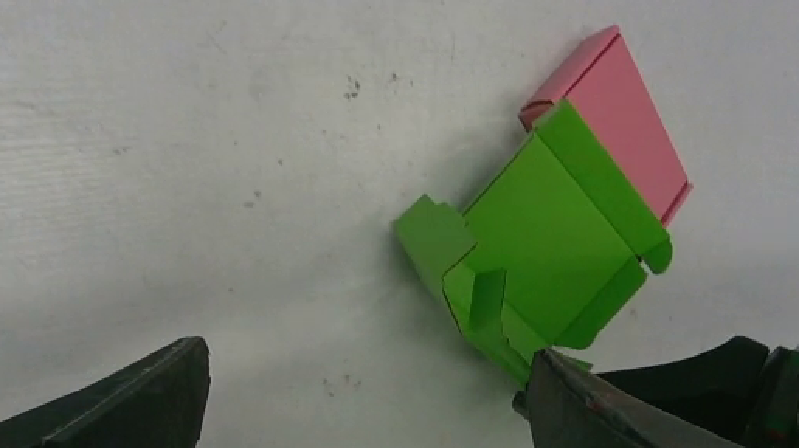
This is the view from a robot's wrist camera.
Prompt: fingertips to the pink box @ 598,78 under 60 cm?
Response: yes

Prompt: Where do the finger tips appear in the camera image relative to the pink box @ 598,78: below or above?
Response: below

